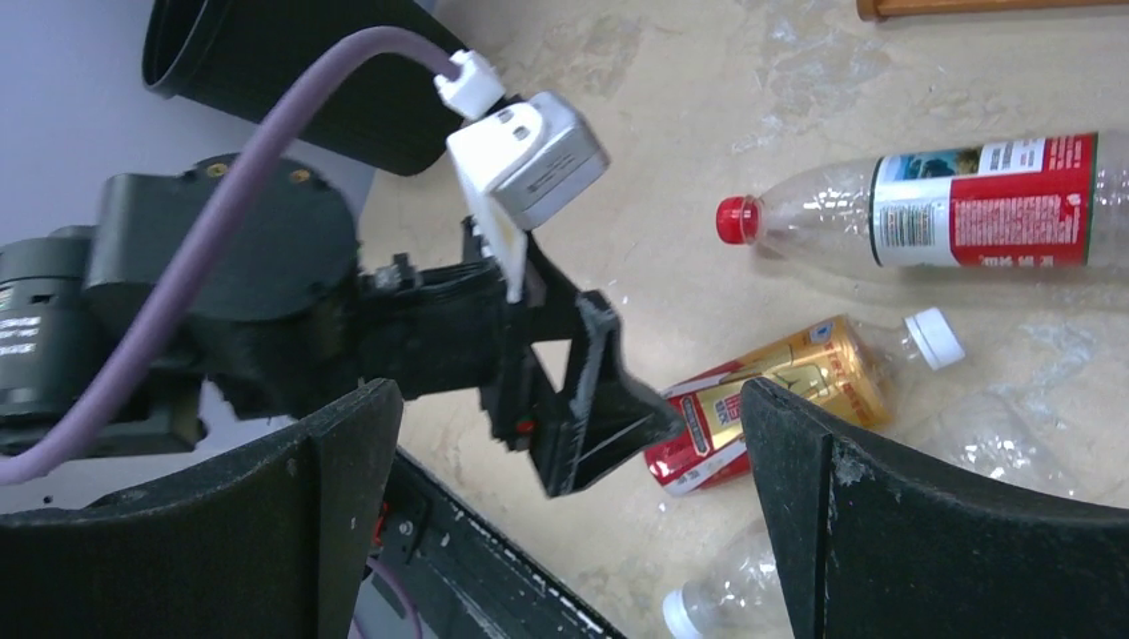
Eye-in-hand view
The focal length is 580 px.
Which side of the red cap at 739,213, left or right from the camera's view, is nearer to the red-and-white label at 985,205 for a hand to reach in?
right
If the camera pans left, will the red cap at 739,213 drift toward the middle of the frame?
no
